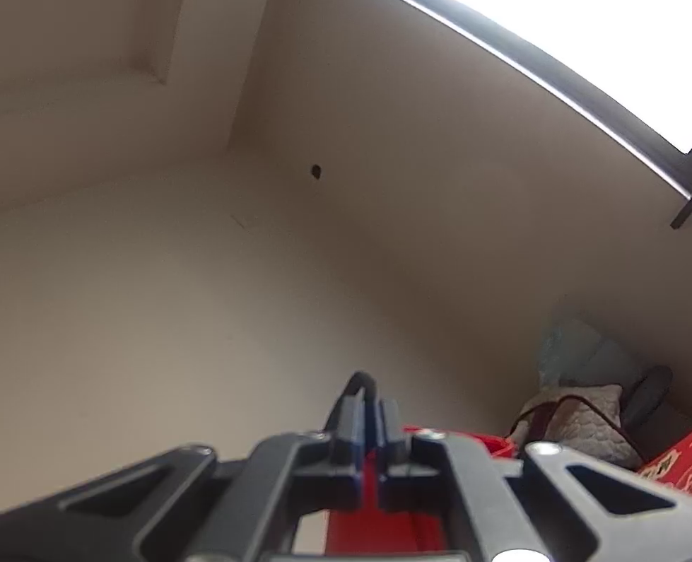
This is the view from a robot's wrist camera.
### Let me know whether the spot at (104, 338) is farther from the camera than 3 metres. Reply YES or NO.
NO

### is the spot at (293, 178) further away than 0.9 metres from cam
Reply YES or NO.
YES

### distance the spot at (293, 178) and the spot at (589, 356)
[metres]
1.36

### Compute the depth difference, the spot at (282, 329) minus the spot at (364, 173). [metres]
-0.32

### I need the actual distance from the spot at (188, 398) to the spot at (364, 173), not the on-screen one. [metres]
1.04

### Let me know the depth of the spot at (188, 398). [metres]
1.35

